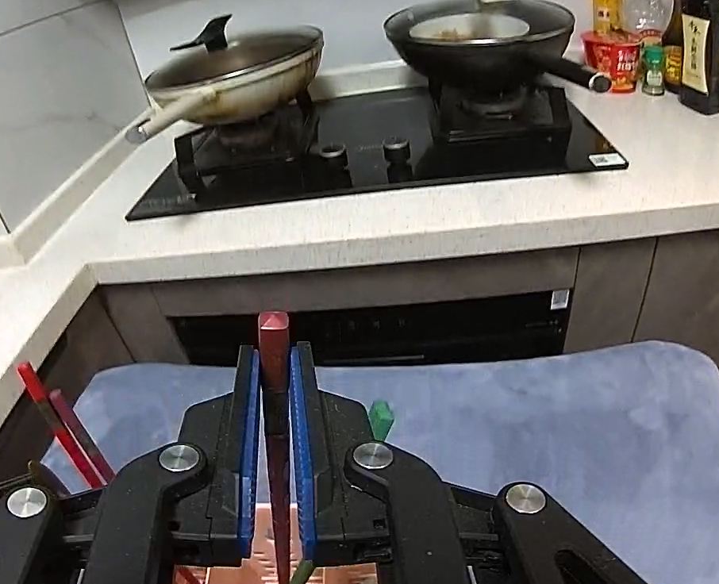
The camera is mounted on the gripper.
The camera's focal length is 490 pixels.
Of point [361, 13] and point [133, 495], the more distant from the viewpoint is point [361, 13].
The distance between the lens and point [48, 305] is 551 millimeters.
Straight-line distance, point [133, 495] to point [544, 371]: 439 millimeters.
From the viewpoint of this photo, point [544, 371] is 447 millimeters away.
